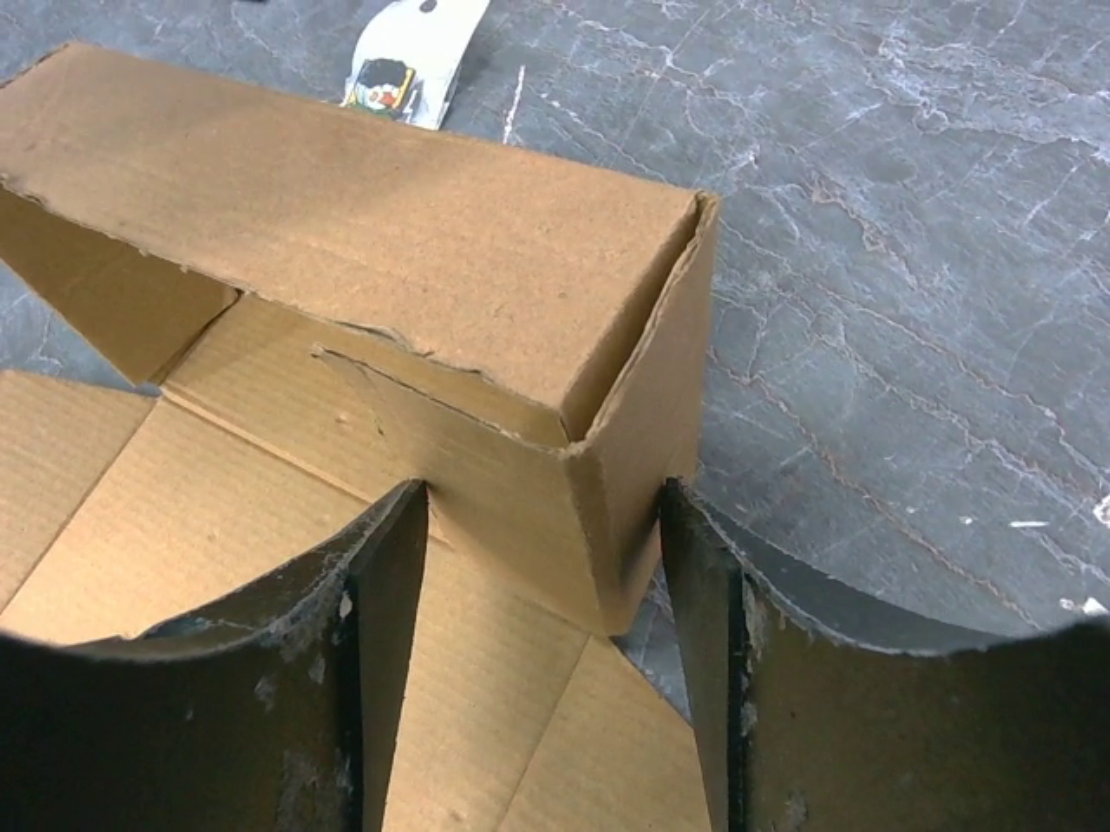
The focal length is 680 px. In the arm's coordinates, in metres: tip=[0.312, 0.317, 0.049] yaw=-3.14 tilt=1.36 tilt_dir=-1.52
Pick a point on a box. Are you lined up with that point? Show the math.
Box: at (365, 304)
Where the gripper would land if it went straight down: (541, 499)
Gap right in the picture ≈ -0.016 m
Gap up in the picture ≈ 0.012 m
Picture right, in the arm's axes = (cos(yaw), sin(yaw)) = (cos(-3.14), sin(-3.14)) = (-1.000, -0.002)
Picture up, in the arm's axes = (-sin(yaw), cos(yaw)) = (0.002, -1.000)
Move = gap right × picture right + gap up × picture up = -0.016 × (-1.000, -0.002) + 0.012 × (0.002, -1.000) = (0.016, -0.012) m
New position = tip + move = (0.312, 0.317) + (0.016, -0.012) = (0.328, 0.305) m
Length of the move = √(0.016² + (-0.012)²) = 0.02000 m
Lined up (within 0.02 m)? 0.02000 ≥ 0.02, so no
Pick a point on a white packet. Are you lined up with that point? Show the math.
White packet: at (410, 47)
Where the gripper would land if it went straight down: (541, 499)
Gap right in the picture ≈ -0.057 m
Gap up in the picture ≈ 0.201 m
Picture right, in the arm's axes = (cos(yaw), sin(yaw)) = (cos(-3.14), sin(-3.14)) = (-1.000, -0.002)
Picture up, in the arm's axes = (-sin(yaw), cos(yaw)) = (0.002, -1.000)
Move = gap right × picture right + gap up × picture up = -0.057 × (-1.000, -0.002) + 0.201 × (0.002, -1.000) = (0.057, -0.201) m
New position = tip + move = (0.312, 0.317) + (0.057, -0.201) = (0.369, 0.116) m
Length of the move = √(0.057² + (-0.201)²) = 0.209 m
Lined up (within 0.02 m)? 0.209 ≥ 0.02, so no
